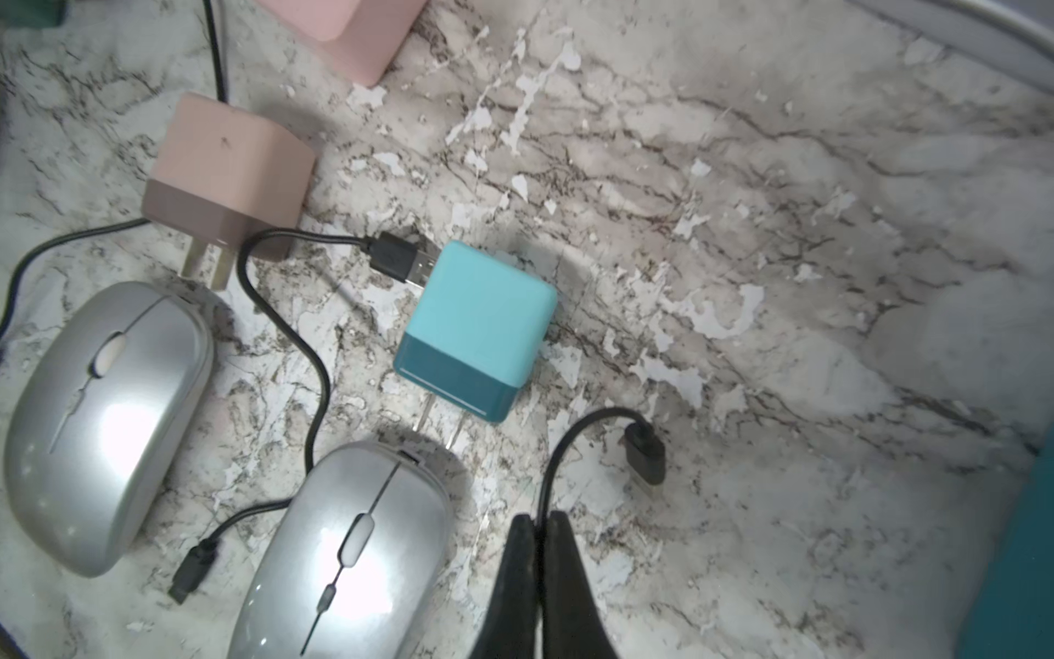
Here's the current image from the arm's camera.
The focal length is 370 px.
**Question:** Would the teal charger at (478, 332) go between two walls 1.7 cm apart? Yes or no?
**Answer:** No

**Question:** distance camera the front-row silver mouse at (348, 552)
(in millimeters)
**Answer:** 121 mm or so.

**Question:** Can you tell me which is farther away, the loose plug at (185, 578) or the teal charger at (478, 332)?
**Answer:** It would be the loose plug.

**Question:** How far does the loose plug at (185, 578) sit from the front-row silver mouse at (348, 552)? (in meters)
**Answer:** I'd say 0.084 m.

